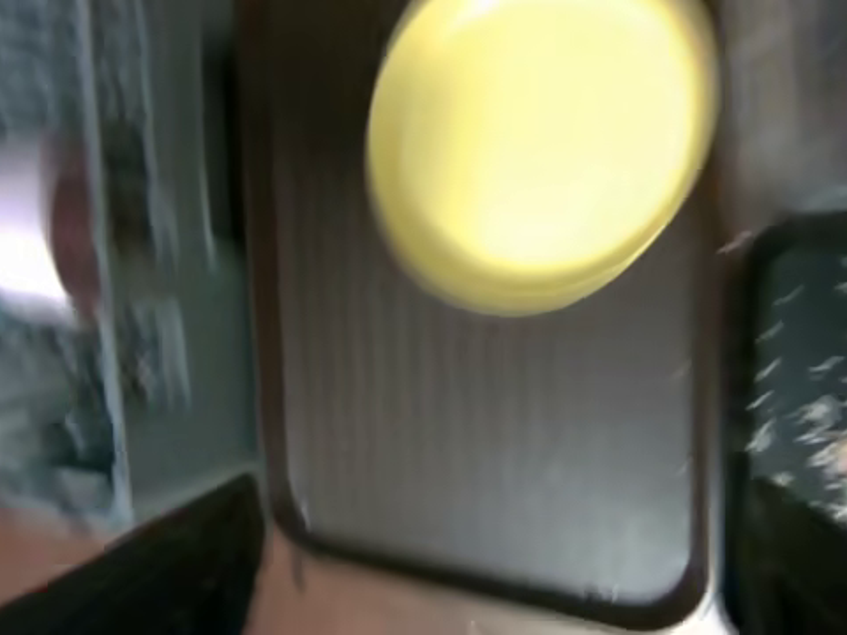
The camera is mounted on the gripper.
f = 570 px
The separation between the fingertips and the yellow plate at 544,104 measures 26 cm.
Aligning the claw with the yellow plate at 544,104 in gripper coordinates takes 2 cm right and 5 cm up.
